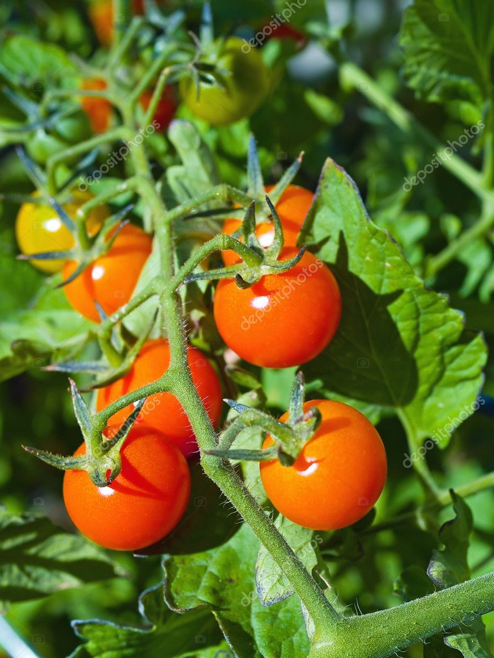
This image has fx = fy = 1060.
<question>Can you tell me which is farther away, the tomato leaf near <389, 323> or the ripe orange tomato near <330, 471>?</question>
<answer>the tomato leaf</answer>
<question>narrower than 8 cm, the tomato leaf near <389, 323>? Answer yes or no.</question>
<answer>yes</answer>
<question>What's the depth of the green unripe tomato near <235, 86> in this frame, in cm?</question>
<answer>31.5 cm</answer>
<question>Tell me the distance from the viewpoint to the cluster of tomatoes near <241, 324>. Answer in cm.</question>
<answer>24.9 cm</answer>
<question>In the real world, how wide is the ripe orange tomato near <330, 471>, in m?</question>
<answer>0.028 m</answer>
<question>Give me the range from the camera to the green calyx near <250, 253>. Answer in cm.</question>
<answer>24.3 cm</answer>
